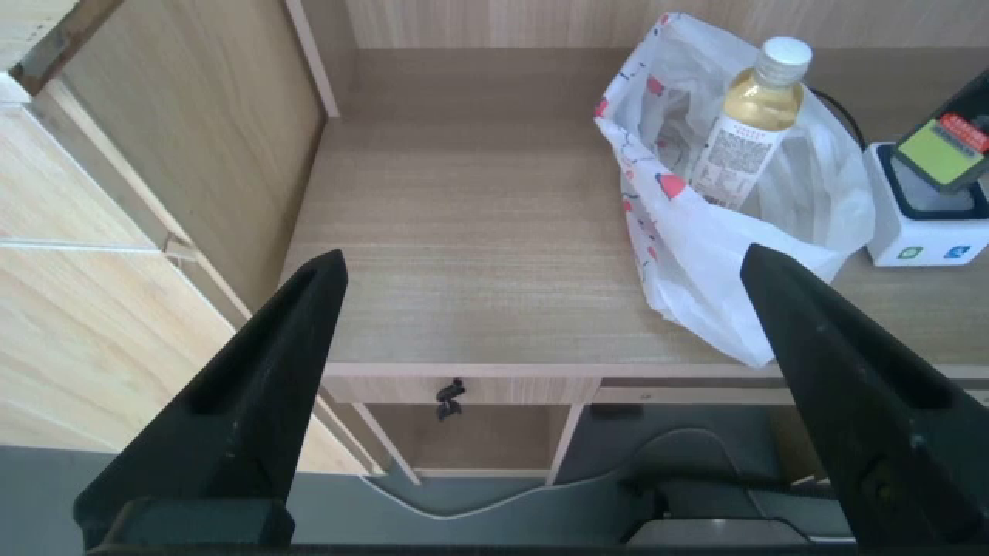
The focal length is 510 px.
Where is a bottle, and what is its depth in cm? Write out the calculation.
Location: (764, 99)
Edges: (723, 108), (784, 134)
Size in the image = √((784 - 723)² + (134 - 108)²) = 66 px
Physical size ≈ 5.5 cm
Depth = focal length · physical size / size in the image = 510 · 5.5 / 66 = 42.5 cm
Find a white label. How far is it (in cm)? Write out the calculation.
Location: (739, 147)
Edges: (705, 147), (760, 172)
Size in the image = √((760 - 705)² + (172 - 147)²) = 60 px
Physical size ≈ 5.5 cm
Depth = focal length · physical size / size in the image = 510 · 5.5 / 60 = 46.8 cm
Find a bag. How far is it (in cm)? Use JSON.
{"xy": [657, 110], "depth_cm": 57.1}
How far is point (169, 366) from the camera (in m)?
0.572
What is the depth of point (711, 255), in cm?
41.1
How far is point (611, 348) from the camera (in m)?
0.456
